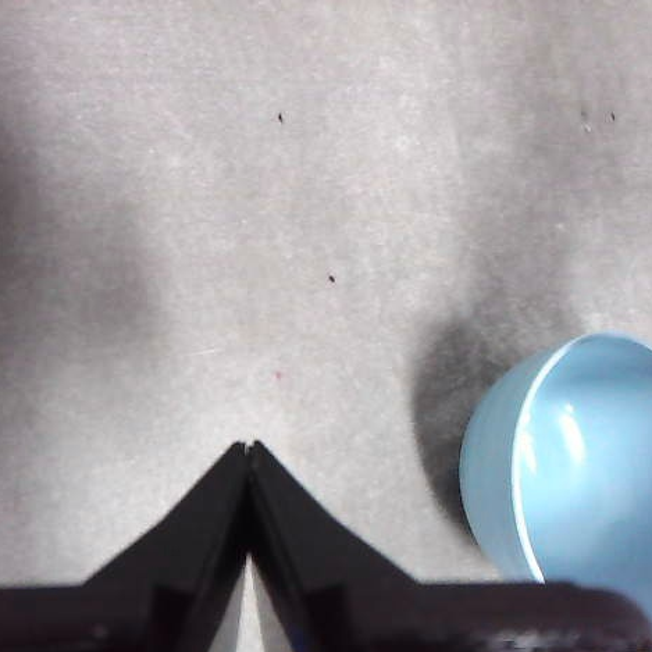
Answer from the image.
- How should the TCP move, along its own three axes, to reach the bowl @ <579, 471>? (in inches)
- Right by 6.4 in; down by 4.1 in; forward by 6.5 in.
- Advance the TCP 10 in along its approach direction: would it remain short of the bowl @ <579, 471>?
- No.
